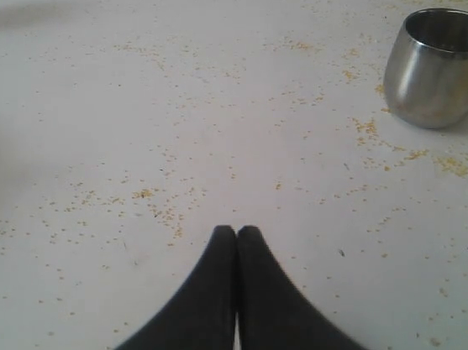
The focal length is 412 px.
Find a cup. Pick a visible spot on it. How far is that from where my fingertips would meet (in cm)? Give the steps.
Where the fingertips would meet: at (237, 256), depth ≈ 12.0 cm
Cup: at (442, 65), depth ≈ 29.5 cm
Ahead = object depth - fingertip depth = 29.5 - 12.0 = 17.5 cm
Right of the fingertips ≈ 14.7 cm
Down from the fingertips ≈ -8.9 cm
Total distance = √(ahead² + right² + down²) = √(17.5² + 14.7² + (-8.9)²) = 24.5 cm
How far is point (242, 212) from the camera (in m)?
0.288
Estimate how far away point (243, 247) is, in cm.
10.0
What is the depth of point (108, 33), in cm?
49.7
